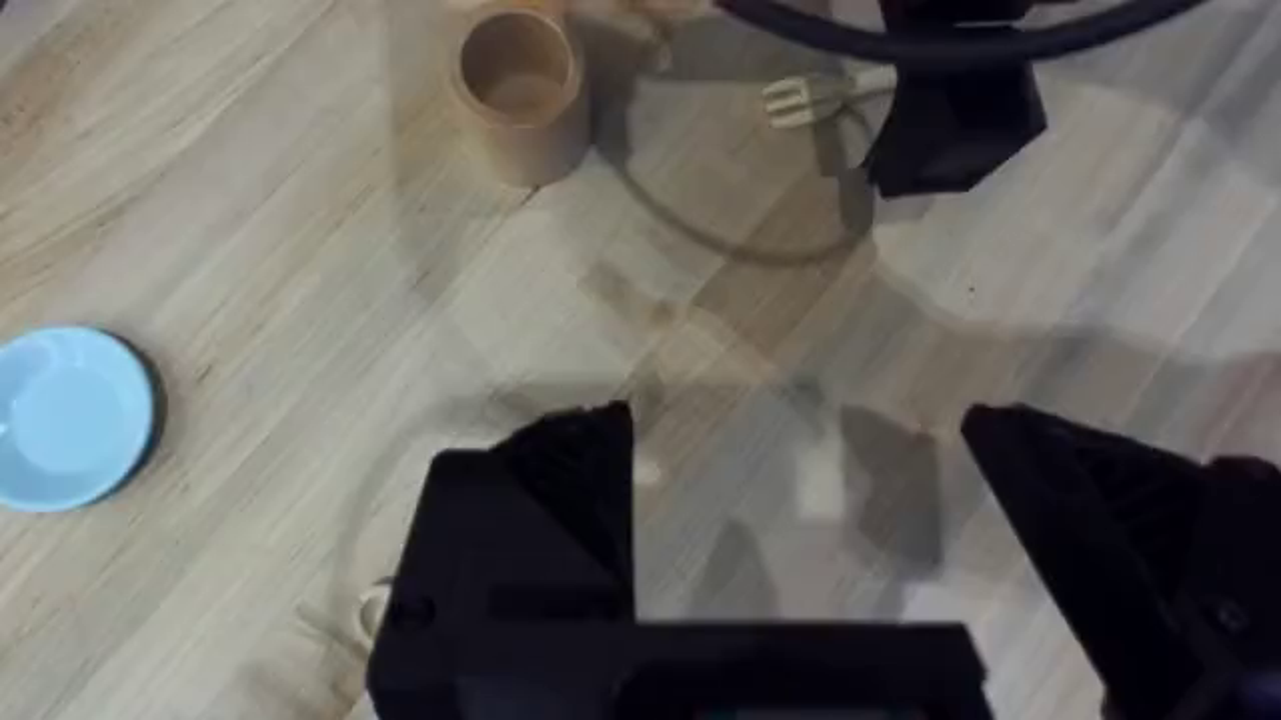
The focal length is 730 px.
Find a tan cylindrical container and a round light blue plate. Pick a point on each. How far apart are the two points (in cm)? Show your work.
Tan cylindrical container: at (519, 87), depth ≈ 33.6 cm
Round light blue plate: at (71, 417), depth ≈ 31.6 cm
Difference in the image plane ≈ 24.4 cm
Depth difference = 33.6 − 31.6 = 2.0 cm
Total distance = √(difference in the image plane² + depth difference²) = √(24.4² + 2.0²) = 24.5 cm
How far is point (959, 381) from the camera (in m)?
0.339
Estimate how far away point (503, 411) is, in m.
0.328
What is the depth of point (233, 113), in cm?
34.6
